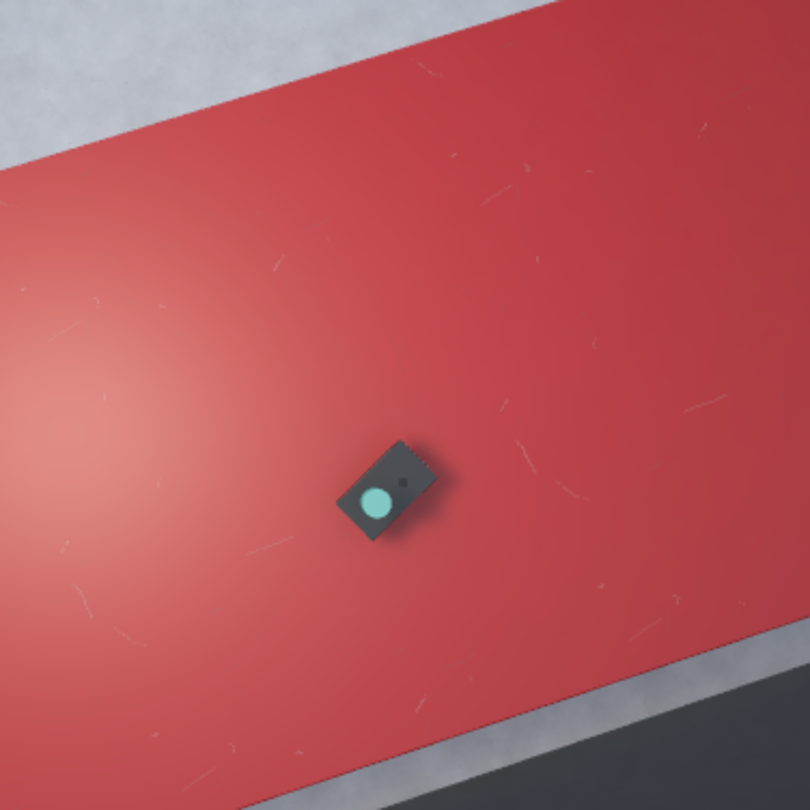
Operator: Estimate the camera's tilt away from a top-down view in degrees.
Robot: around 6°
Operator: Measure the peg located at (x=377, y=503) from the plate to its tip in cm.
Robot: around 4 centimeters
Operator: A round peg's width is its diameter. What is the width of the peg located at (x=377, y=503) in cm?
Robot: around 2 centimeters
